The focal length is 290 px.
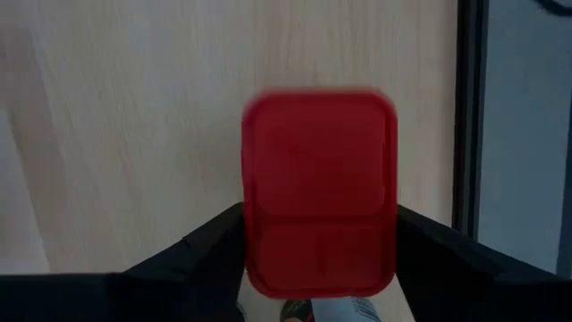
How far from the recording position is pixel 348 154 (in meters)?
0.085

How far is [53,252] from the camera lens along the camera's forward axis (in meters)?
0.323

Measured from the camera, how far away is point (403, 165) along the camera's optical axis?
0.330 metres

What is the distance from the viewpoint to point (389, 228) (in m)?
0.091

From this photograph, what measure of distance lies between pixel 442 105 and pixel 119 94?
0.347 metres

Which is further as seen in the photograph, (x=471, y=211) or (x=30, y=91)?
(x=471, y=211)

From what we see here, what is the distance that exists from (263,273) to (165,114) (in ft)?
0.847

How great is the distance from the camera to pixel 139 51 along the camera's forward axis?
0.948 ft

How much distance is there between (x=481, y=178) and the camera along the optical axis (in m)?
0.338

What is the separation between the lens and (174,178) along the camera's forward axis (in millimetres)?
316

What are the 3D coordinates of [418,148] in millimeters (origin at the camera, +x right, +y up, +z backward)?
(148, 16, -328)

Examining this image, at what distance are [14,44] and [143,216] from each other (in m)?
0.210

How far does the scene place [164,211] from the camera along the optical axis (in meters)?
0.322

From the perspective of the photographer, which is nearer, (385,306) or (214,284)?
(214,284)

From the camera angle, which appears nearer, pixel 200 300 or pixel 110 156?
pixel 200 300

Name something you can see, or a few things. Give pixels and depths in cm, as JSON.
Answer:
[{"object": "red tin", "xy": [259, 215], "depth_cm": 8.8}, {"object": "red-topped tin", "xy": [319, 193], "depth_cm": 8.7}]

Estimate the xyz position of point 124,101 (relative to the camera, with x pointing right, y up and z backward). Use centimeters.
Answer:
(-17.0, 6.3, -29.7)

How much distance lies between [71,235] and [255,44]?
293mm
